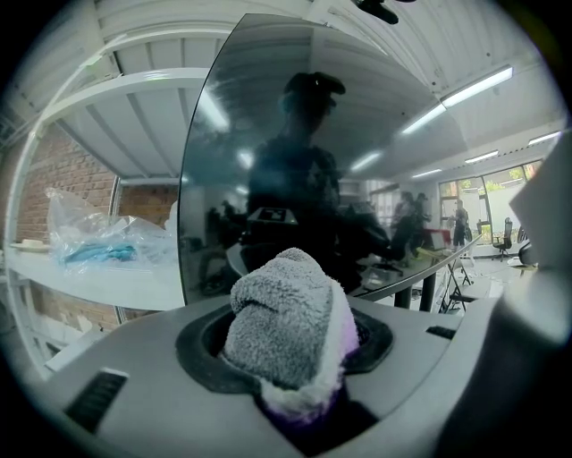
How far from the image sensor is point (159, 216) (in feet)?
2.132

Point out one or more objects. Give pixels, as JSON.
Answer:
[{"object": "brick wall", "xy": [63, 170]}, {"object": "folded grey cloth", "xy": [285, 317]}, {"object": "plastic bag", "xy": [94, 237]}]
